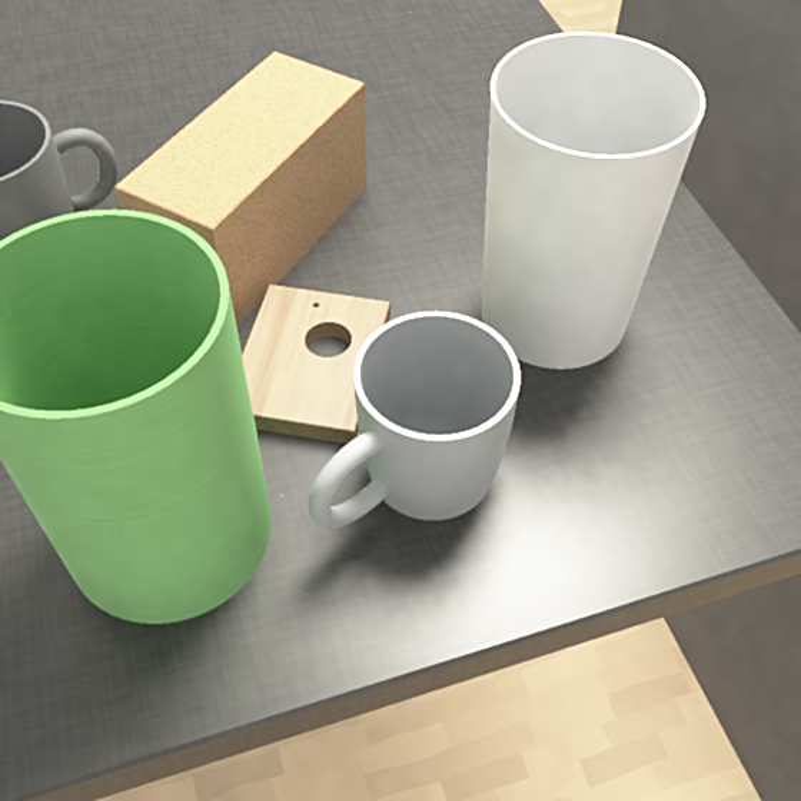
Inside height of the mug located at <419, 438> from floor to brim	7.1 centimetres
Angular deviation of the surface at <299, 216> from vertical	0 deg
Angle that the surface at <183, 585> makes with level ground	89 deg
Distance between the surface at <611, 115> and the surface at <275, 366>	22.0 centimetres
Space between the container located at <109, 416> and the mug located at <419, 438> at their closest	2.3 centimetres
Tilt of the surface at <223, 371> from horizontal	90 deg
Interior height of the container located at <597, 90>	14.1 centimetres
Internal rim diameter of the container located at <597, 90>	9.4 centimetres
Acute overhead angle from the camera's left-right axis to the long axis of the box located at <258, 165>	60 deg
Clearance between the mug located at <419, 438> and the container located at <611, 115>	4.7 centimetres
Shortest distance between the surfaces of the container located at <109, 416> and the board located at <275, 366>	1.7 centimetres
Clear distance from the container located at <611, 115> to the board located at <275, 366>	5.3 centimetres
